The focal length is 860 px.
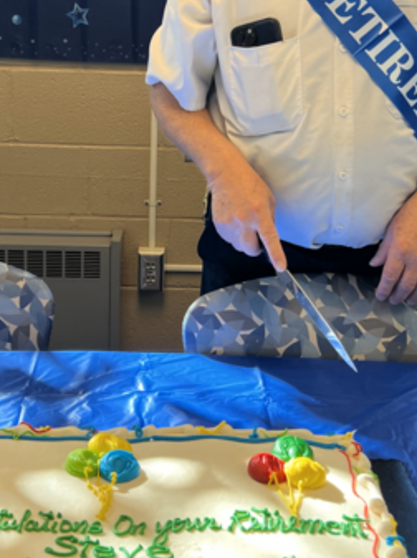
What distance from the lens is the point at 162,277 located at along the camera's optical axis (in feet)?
8.68

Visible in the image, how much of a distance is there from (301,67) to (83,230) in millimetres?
1280

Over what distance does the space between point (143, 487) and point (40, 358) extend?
415mm

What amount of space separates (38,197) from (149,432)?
5.26 feet

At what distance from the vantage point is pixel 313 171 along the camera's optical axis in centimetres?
149

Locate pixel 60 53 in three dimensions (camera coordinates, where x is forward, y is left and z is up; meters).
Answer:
(2.43, 0.43, 0.65)

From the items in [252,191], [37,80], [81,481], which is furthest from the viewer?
[37,80]

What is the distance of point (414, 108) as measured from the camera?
4.80 feet

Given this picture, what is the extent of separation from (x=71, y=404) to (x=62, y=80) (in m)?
1.47

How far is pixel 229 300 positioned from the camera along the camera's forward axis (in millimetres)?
1528

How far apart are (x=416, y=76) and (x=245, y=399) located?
2.08 feet

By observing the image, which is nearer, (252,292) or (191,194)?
(252,292)

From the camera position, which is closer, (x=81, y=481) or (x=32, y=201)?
(x=81, y=481)

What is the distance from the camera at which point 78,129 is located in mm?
2516

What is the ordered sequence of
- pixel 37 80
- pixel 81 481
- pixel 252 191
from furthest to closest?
pixel 37 80 > pixel 252 191 > pixel 81 481

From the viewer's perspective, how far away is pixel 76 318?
8.47 ft

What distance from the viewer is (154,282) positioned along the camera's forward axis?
8.63ft

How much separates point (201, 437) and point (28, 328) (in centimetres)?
59

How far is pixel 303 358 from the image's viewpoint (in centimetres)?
141

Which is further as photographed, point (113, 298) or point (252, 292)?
point (113, 298)

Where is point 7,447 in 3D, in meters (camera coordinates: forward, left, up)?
(1.06, 0.24, -0.20)

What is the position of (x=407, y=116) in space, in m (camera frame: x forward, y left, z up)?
(1.47, -0.34, 0.28)

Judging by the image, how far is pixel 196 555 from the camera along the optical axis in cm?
89
